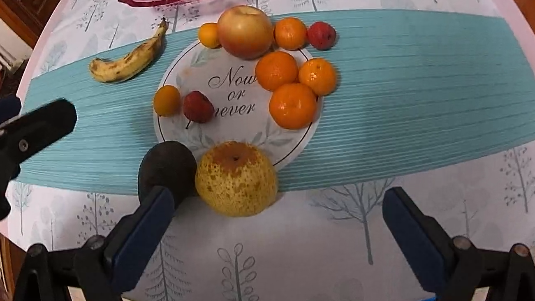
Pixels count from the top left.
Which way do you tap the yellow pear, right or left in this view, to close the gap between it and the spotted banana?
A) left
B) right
A
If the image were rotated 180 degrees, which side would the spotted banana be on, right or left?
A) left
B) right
B
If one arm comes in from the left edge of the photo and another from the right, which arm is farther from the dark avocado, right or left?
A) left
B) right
B
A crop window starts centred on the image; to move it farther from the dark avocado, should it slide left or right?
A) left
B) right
B
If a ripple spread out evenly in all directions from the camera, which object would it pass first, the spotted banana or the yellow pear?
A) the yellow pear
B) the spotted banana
A
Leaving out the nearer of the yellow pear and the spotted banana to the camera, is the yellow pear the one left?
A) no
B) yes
A
